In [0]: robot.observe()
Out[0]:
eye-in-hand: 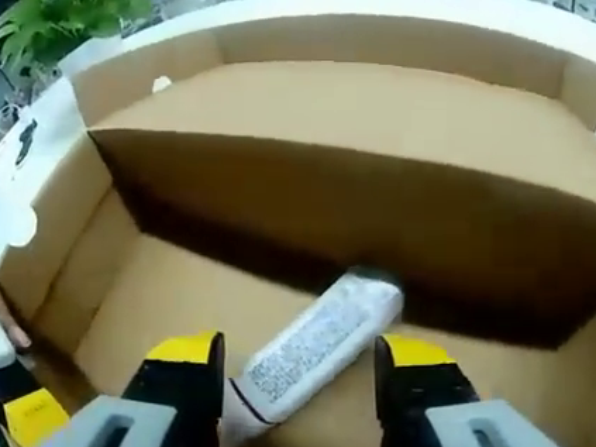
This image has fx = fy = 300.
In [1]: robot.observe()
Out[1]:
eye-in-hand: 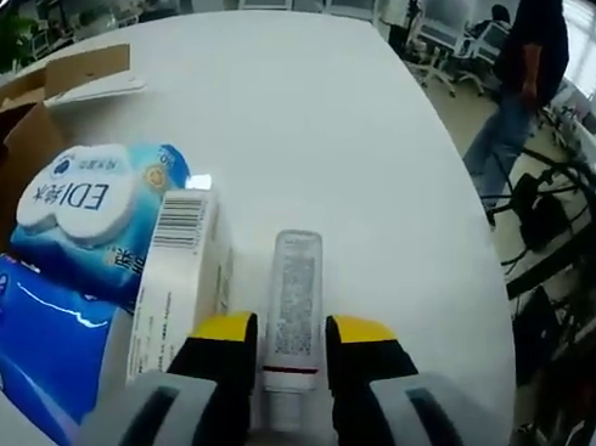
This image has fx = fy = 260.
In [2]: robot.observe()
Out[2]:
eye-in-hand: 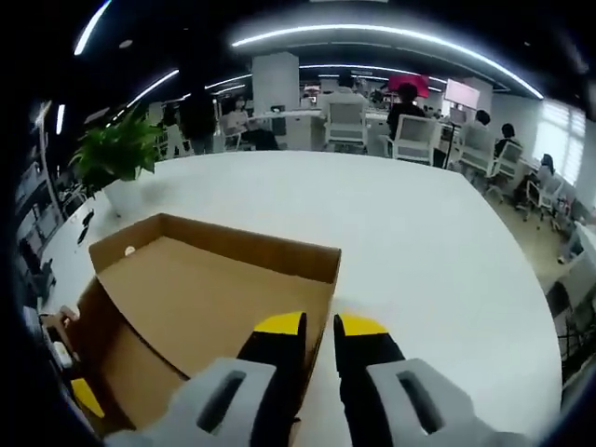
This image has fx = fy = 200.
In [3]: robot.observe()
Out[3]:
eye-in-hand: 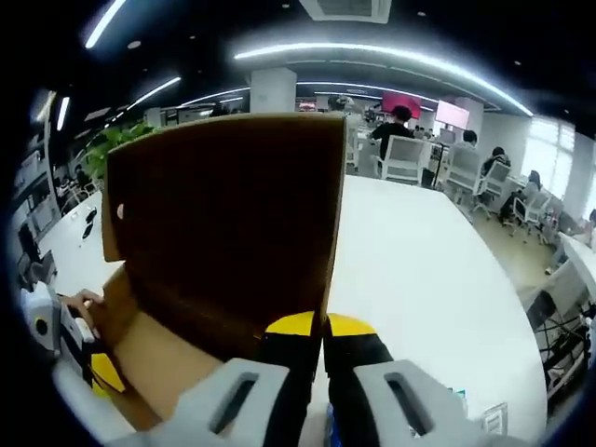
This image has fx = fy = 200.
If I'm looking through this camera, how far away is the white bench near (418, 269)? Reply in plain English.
0.333 m from the camera.
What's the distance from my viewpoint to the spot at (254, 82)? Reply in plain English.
The camera is 3.452 m from the spot at (254, 82).
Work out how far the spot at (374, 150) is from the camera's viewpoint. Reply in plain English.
Roughly 2.424 m.
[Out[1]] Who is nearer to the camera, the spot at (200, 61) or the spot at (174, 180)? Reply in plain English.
I'd say the spot at (174, 180).
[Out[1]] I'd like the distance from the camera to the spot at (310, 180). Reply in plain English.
It's 0.210 m away.
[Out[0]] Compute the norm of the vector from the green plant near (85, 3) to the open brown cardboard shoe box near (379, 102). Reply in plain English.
About 0.536 m, straight-line.
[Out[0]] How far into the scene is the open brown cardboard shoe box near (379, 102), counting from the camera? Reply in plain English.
Somewhere near 0.113 m.
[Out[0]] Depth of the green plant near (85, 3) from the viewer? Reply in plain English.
I'd say 0.294 m.
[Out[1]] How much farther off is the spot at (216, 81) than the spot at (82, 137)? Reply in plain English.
The spot at (216, 81) is 0.073 m farther back.
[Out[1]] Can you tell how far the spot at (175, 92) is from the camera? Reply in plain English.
The depth is 0.278 m.
